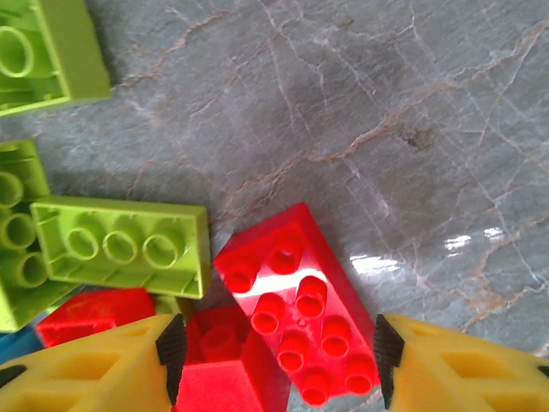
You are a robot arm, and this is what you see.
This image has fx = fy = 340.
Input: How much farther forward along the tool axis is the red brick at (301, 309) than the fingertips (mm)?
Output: 9 mm
